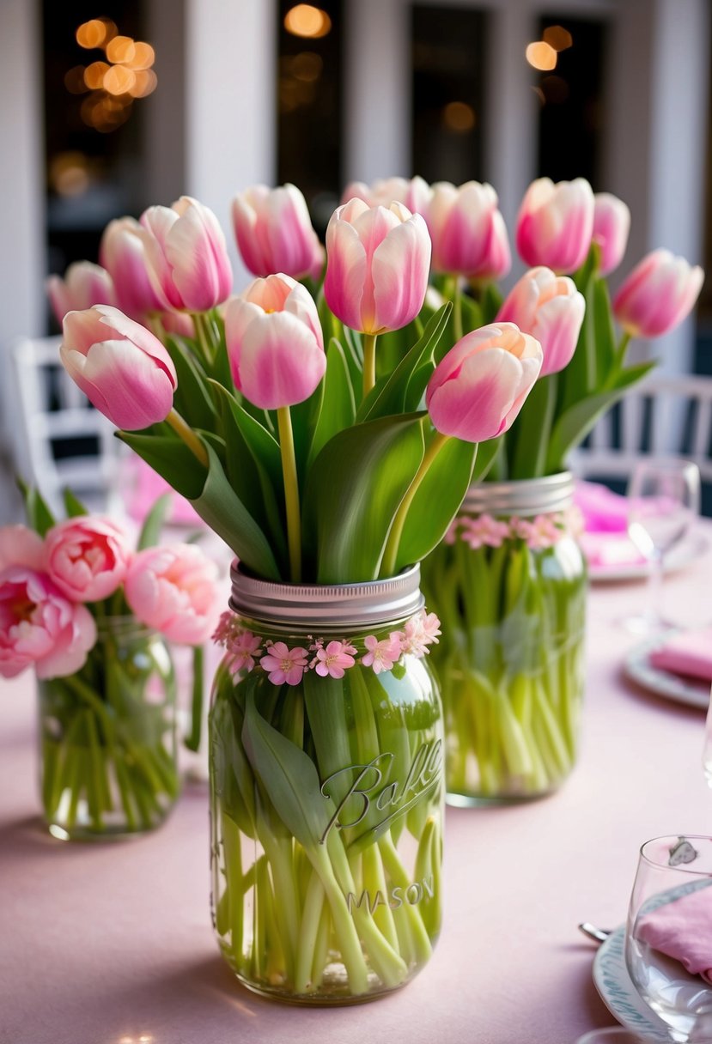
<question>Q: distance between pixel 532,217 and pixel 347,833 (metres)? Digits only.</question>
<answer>0.371</answer>
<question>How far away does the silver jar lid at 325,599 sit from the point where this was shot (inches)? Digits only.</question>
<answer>32.1</answer>
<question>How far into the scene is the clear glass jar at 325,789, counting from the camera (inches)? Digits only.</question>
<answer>32.0</answer>
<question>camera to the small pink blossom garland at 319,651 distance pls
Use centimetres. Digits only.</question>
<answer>81.4</answer>
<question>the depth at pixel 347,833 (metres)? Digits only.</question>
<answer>0.822</answer>
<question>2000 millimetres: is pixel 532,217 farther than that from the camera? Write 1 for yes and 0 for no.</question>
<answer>0</answer>
